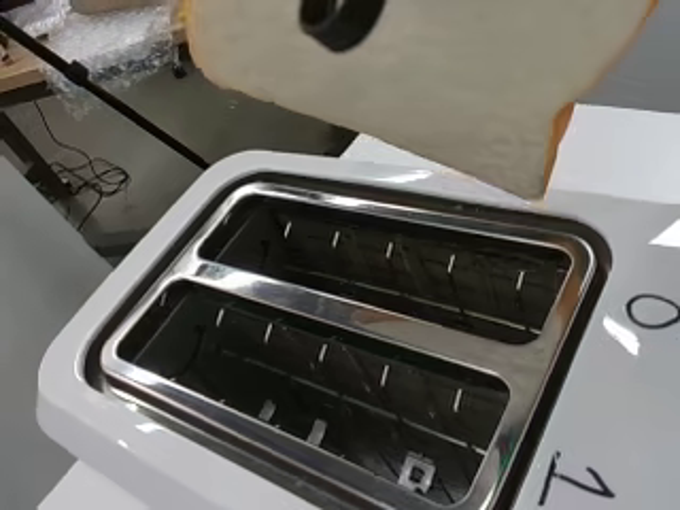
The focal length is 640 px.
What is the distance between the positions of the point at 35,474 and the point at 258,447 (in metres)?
1.059

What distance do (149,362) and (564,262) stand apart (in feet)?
0.499

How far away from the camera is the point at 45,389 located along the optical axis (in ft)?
0.749

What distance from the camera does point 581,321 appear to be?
0.580ft

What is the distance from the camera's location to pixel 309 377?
0.242 metres

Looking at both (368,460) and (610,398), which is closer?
(610,398)

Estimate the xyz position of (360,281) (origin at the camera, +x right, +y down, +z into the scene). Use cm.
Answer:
(0.7, 1.1, 27.0)

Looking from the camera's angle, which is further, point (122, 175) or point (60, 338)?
point (122, 175)

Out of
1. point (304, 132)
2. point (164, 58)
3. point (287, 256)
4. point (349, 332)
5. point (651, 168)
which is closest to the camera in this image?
point (349, 332)

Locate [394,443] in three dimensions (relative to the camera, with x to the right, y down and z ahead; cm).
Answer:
(1.9, 7.1, 24.2)

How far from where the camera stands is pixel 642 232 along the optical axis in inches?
7.40

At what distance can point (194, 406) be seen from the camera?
0.203m

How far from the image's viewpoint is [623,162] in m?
0.524

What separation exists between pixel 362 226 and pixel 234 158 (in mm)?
78

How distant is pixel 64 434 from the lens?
0.221 meters

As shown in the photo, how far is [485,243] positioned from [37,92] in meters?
1.328

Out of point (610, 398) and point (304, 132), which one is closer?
point (610, 398)

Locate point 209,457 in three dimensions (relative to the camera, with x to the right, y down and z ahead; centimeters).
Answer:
(-3.9, 5.9, 18.7)

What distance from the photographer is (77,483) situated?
19.72 inches

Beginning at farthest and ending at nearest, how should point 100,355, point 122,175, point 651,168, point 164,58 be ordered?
1. point 122,175
2. point 164,58
3. point 651,168
4. point 100,355

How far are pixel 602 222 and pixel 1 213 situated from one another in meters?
1.154

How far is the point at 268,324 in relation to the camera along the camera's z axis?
23.3cm

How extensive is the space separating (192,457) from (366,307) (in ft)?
0.226
